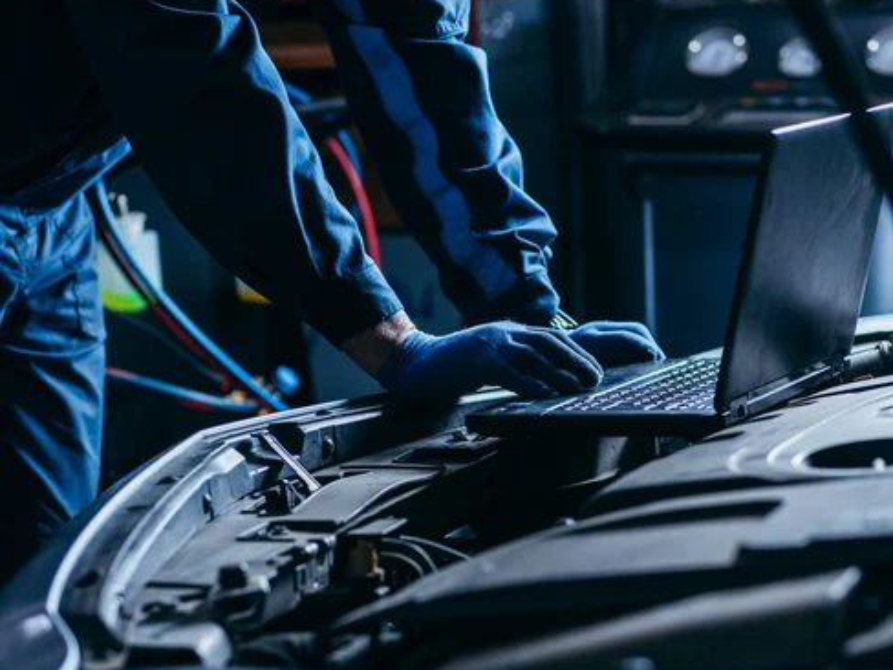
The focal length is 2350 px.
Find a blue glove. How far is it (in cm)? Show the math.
Location: (489, 363)
Edges: (381, 370), (595, 361)
Apparent size = sqrt((595 - 381)^2 + (370 - 361)^2) = 214 px
Actual size: about 18.5 cm
Distance from the camera = focal length * actual size / apparent size = 2350 * 18.5 / 214 = 203.2 cm
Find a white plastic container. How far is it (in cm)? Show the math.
Location: (139, 253)
Edges: (121, 312), (138, 211)
Apparent size = sqrt((138 - 121)^2 + (312 - 211)^2) = 102 px
Actual size: about 14.7 cm
Distance from the camera = focal length * actual size / apparent size = 2350 * 14.7 / 102 = 338.7 cm
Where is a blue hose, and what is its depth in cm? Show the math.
Location: (176, 310)
Edges: (96, 182), (275, 410)
Apparent size = sqrt((275 - 96)^2 + (410 - 182)^2) = 290 px
Actual size: about 39.2 cm
Distance from the camera = focal length * actual size / apparent size = 2350 * 39.2 / 290 = 317.7 cm
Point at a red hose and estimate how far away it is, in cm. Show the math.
Location: (359, 196)
Edges: (333, 138), (379, 266)
Apparent size = sqrt((379 - 333)^2 + (266 - 138)^2) = 136 px
Actual size: about 18.5 cm
Distance from the camera = focal length * actual size / apparent size = 2350 * 18.5 / 136 = 319.7 cm
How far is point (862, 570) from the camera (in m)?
1.527
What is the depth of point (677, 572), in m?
1.535
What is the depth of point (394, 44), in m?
2.310
